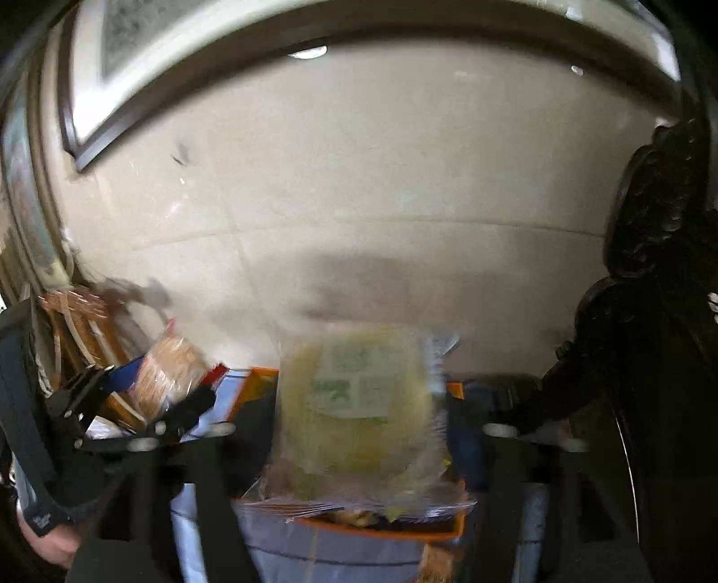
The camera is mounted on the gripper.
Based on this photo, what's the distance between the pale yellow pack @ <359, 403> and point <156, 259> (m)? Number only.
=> 0.514
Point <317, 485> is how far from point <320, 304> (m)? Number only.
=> 0.341
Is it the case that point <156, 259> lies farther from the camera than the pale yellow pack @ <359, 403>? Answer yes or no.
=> Yes
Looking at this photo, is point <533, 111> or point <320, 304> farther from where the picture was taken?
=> point <320, 304>
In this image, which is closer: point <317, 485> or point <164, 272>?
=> point <317, 485>
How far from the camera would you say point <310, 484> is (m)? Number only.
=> 0.077
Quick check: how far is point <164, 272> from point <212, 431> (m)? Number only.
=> 0.491
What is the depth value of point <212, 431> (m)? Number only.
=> 0.074
